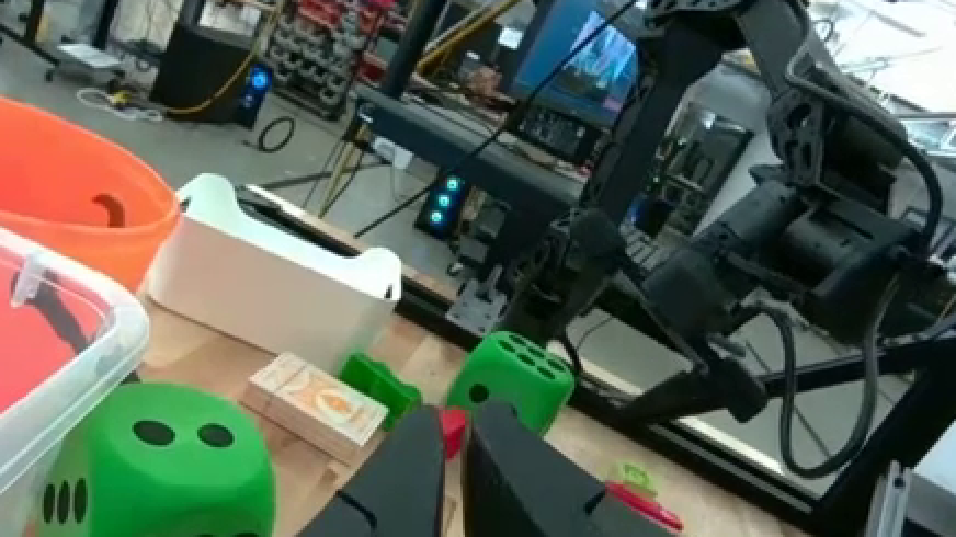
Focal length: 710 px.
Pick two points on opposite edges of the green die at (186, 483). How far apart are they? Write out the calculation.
Real span: about 9.3 cm
Edge pixels: (49, 483), (272, 483)
Span in the image = 272 - 49 = 223 px
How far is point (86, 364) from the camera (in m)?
0.193
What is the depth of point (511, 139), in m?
1.426
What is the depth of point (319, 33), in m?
4.872
